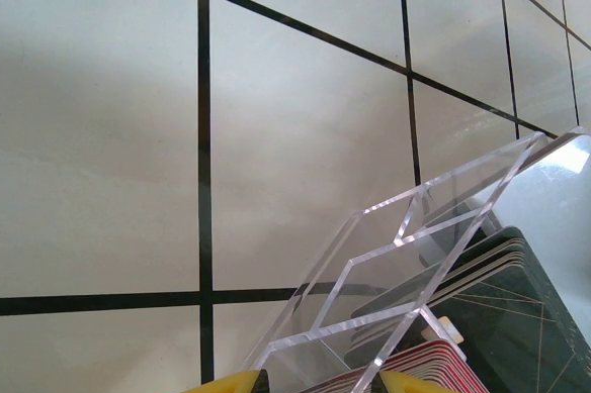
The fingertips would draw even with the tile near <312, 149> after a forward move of 7.8 centimeters.
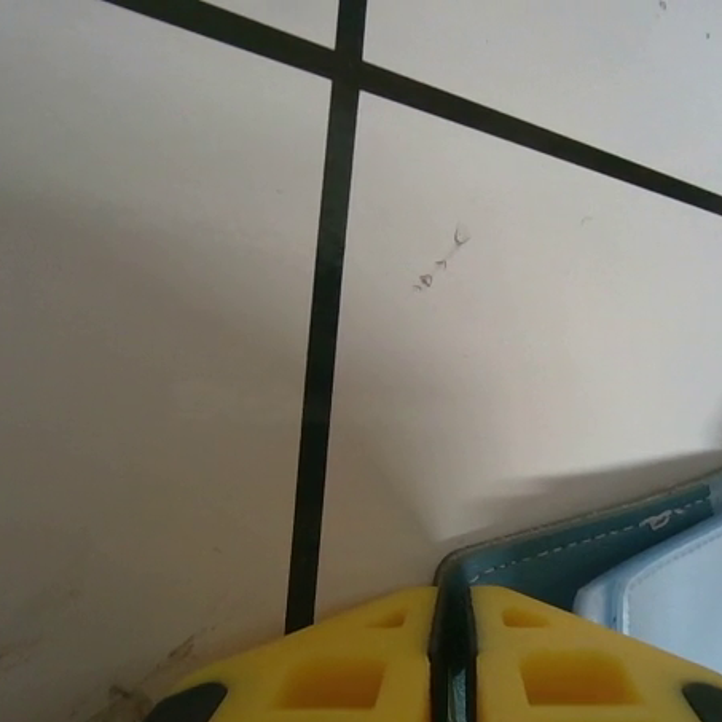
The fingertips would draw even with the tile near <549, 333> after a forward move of 2.8 centimeters.
